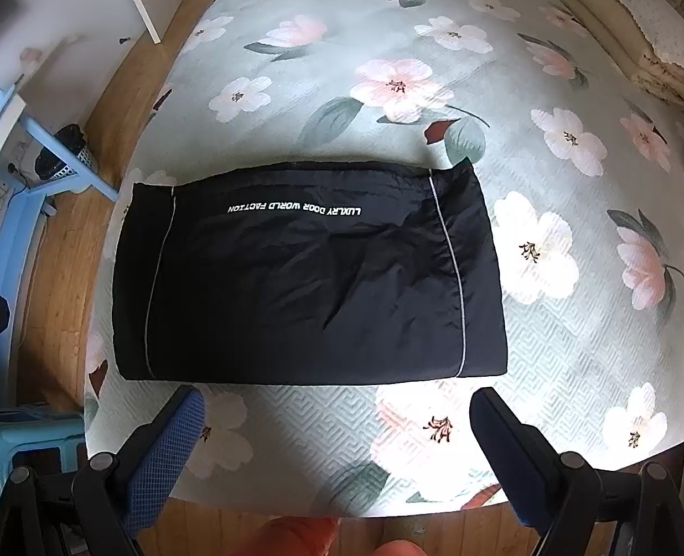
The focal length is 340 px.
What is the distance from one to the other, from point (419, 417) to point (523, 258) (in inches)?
12.37

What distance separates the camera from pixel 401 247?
1.441 ft

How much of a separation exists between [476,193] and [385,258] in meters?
0.16

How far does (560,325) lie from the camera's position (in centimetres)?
47.9

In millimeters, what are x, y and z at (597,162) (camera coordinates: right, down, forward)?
(596, -280, 594)

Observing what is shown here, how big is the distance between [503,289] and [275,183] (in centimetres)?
38.1

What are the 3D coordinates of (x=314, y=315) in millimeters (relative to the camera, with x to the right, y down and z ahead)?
(-32, 44, 393)

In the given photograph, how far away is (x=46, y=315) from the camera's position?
1.08 meters

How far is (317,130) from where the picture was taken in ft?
1.97

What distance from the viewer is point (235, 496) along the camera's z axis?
0.41 m

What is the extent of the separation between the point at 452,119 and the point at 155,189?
1.865 feet

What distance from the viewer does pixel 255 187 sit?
0.45 m

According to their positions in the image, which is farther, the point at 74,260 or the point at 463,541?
the point at 74,260

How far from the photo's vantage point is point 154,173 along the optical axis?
0.59 metres

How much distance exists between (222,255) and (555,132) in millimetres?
740

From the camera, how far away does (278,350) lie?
38.9 cm

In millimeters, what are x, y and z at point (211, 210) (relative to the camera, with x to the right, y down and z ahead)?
(-181, -96, 444)

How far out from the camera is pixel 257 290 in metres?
0.40

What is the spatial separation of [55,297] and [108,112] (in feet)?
3.77

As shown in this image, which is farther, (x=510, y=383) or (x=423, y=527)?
(x=423, y=527)

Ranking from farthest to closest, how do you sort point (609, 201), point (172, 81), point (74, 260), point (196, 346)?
point (74, 260) → point (172, 81) → point (609, 201) → point (196, 346)

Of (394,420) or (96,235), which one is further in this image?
(96,235)

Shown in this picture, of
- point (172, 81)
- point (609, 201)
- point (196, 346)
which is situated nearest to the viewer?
point (196, 346)
